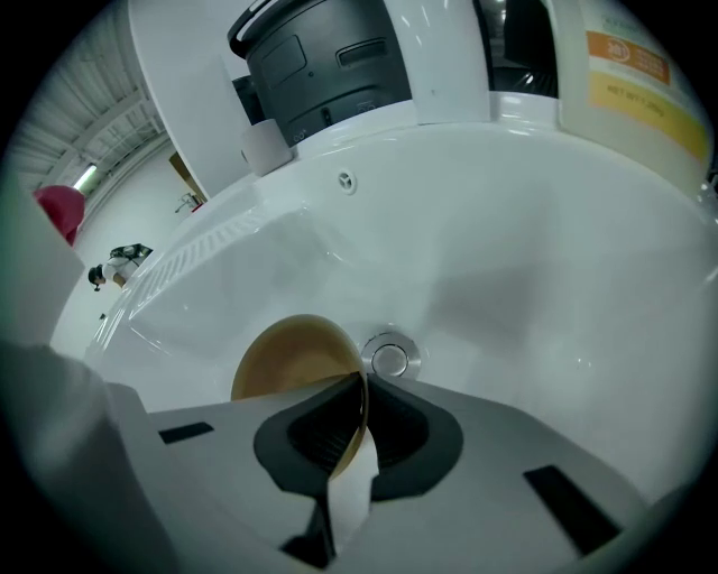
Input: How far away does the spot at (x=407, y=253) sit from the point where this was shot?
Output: ~5.8 inches
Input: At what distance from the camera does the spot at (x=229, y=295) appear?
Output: ~7.3 inches
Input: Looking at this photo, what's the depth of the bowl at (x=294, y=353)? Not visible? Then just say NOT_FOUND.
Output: ~5.4 inches
